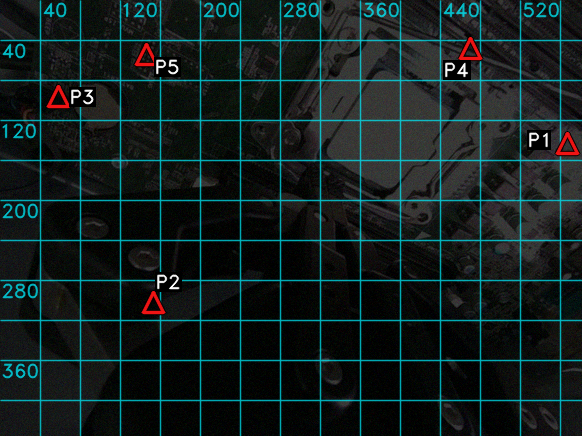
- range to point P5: 15 centimeters
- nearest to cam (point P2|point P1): Point P2
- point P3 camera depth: 15 centimeters
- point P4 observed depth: 14 centimeters
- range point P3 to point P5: 4 centimeters
